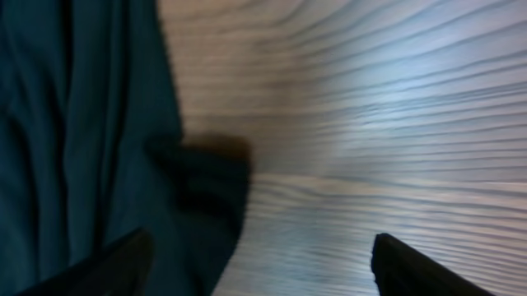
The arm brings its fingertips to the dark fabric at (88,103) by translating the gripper 12.0 centimeters to the left, 2.0 centimeters up and 10.6 centimeters forward.
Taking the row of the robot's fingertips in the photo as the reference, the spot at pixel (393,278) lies below it.
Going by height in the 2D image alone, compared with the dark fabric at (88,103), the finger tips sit lower.
